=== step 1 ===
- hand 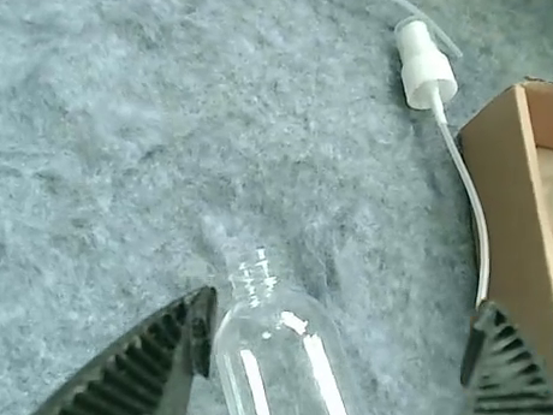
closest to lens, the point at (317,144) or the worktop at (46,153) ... worktop at (46,153)
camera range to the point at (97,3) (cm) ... 23.0
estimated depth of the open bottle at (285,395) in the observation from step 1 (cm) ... 19.6
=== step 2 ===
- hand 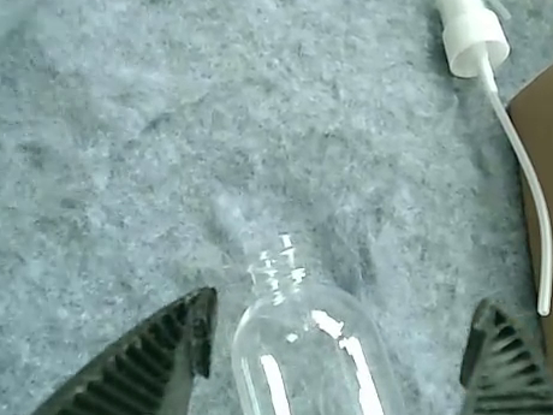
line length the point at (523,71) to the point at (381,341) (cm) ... 14.4
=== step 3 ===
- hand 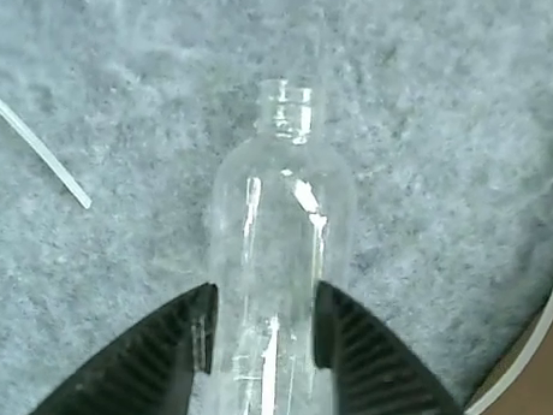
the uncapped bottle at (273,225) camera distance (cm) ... 16.4
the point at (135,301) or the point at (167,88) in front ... point at (167,88)
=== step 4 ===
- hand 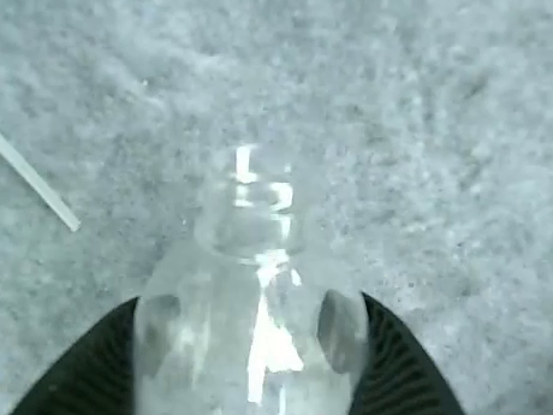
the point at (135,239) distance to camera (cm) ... 14.6
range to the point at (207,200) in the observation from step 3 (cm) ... 17.4
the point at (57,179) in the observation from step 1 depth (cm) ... 19.8
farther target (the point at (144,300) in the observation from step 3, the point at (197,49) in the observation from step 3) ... point at (144,300) in the observation from step 3
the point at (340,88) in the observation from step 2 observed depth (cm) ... 20.8
